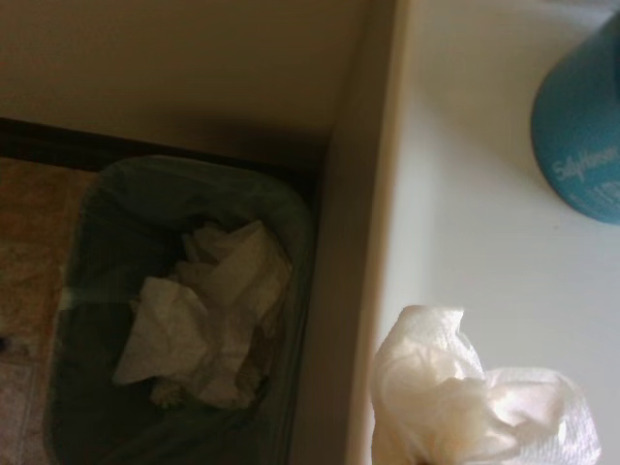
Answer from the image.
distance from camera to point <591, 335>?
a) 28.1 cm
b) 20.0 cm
b
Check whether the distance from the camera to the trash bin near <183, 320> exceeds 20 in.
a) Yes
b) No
a
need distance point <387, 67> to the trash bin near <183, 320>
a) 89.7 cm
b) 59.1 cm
b
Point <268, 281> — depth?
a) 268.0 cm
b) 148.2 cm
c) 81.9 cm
c
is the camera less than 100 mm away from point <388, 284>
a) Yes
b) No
b
